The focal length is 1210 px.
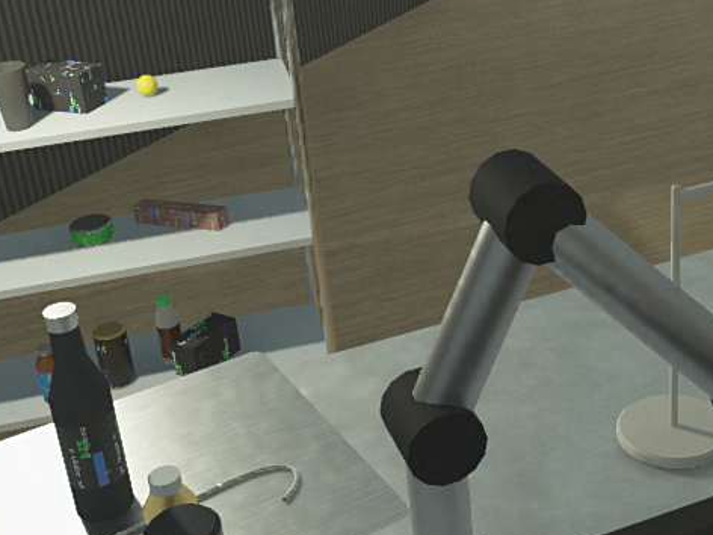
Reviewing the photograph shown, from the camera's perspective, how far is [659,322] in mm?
938

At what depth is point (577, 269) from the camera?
94.2cm

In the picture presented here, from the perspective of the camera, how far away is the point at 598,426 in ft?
4.312

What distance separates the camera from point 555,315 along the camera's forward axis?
1532mm

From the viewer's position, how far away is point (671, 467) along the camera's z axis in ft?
4.046

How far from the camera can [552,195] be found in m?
0.921

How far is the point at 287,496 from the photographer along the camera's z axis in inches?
49.78

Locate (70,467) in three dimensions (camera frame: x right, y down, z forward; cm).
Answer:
(-28.4, 19.9, 124.6)

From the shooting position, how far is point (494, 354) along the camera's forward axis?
3.241ft

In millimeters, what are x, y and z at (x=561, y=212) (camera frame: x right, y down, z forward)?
(158, -42, 929)

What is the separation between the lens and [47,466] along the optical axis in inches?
53.80
